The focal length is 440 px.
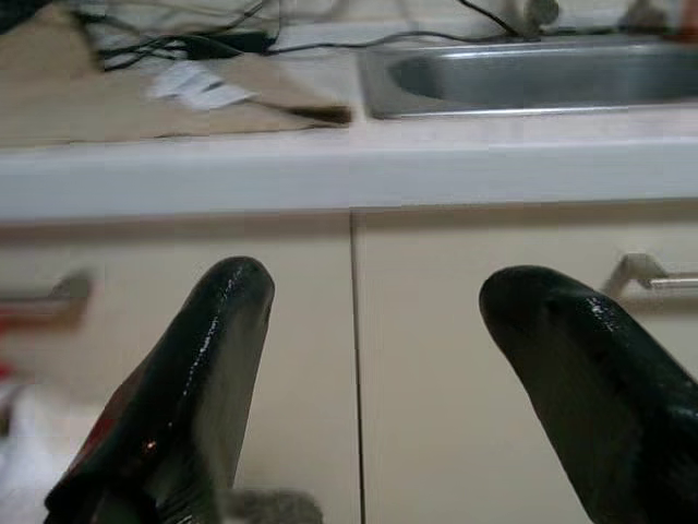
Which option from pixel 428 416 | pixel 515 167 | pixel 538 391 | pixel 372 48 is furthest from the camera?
pixel 372 48

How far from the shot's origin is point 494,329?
100 millimetres

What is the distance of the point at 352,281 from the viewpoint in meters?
0.281

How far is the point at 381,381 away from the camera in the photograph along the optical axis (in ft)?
1.079

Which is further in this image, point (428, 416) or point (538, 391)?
point (428, 416)

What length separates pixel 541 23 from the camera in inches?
24.34

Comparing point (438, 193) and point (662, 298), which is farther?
point (662, 298)

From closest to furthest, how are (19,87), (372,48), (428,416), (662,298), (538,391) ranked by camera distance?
(538,391) < (662,298) < (428,416) < (19,87) < (372,48)

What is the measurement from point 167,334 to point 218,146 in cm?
19.3

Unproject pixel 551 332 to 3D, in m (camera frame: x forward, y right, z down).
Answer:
(0.078, 0.036, 0.013)

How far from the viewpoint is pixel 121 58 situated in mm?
530

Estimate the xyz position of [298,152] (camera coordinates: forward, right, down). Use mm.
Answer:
(232, -26, -55)

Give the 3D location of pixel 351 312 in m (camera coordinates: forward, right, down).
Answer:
(0.296, 0.002, 0.038)

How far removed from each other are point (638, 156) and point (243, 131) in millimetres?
219

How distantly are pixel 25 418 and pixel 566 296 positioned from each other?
240mm

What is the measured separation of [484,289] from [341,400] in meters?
0.263

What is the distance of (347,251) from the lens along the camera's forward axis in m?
0.268

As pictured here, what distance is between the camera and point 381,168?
0.229 m

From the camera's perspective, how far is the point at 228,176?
0.762 ft

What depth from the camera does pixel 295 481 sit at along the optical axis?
40.1 cm

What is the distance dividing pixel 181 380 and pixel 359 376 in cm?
27.9

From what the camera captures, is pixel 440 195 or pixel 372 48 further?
pixel 372 48
